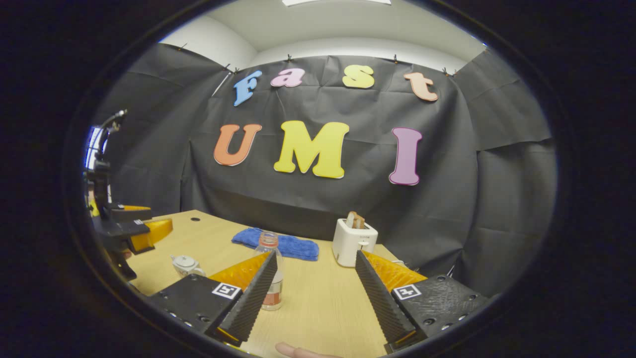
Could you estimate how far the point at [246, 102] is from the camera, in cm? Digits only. 91.7
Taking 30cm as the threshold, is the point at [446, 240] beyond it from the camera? Yep
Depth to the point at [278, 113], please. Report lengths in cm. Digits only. 84.1
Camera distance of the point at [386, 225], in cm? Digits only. 68.1
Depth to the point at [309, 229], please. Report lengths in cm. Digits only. 76.2
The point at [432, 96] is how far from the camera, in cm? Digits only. 61.8
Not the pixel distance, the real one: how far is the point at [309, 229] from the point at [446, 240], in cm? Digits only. 70.5
